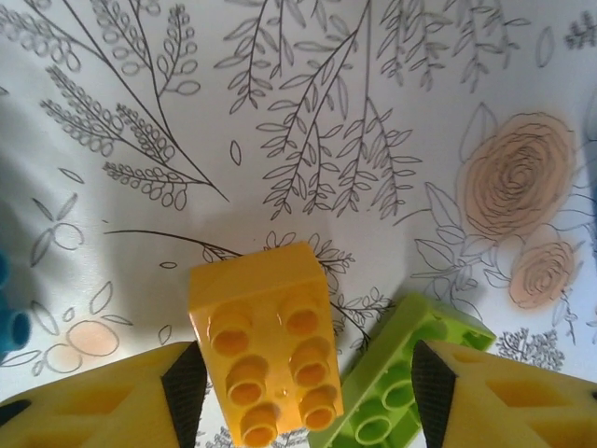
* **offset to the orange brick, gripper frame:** Left: 0.01 metres / up: 0.01 metres / back: 0.01 metres.
